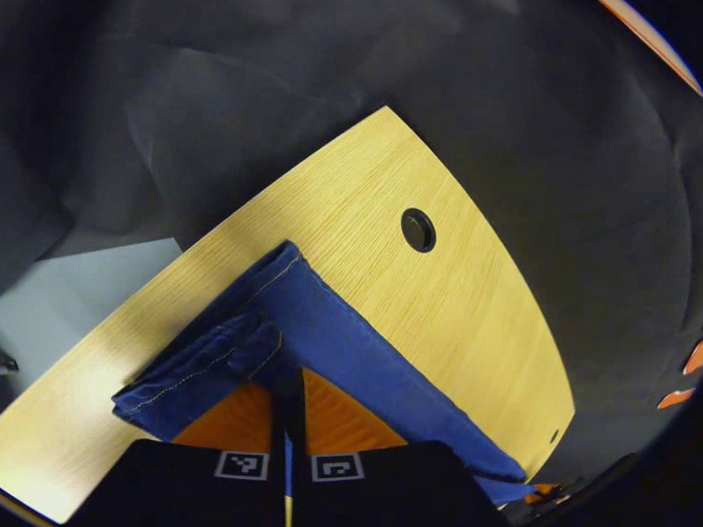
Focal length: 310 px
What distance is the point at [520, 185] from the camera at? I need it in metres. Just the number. 0.345
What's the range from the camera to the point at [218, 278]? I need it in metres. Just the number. 0.209
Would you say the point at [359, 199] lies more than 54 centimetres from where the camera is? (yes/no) no
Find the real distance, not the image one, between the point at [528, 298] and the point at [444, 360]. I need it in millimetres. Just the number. 301
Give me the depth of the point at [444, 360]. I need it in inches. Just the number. 13.8
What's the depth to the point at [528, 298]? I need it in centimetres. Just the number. 52.5
